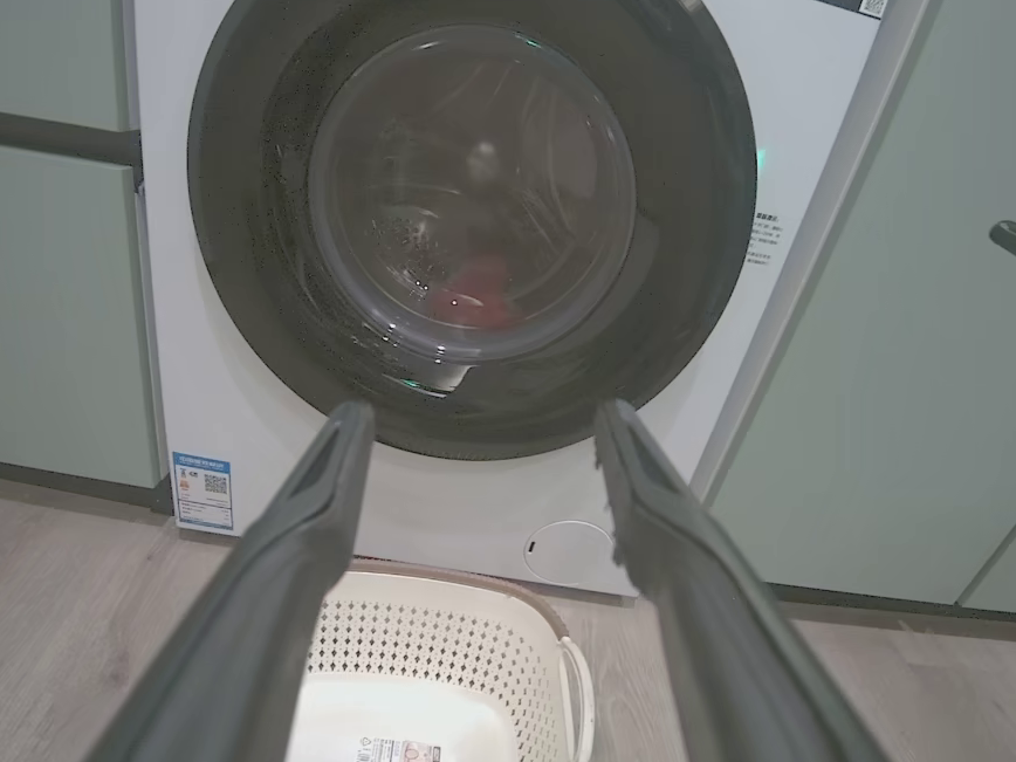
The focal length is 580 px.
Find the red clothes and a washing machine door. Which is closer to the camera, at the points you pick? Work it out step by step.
Red clothes: pixel (480, 289), depth ≈ 59.2 cm
Washing machine door: pixel (258, 180), depth ≈ 50.6 cm
Depths: 50.6 < 59.2
Closer: washing machine door
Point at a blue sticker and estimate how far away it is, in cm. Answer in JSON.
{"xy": [201, 492], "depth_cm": 69.0}
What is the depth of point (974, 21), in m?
0.458
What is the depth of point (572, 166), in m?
0.528
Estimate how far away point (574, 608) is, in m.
0.757
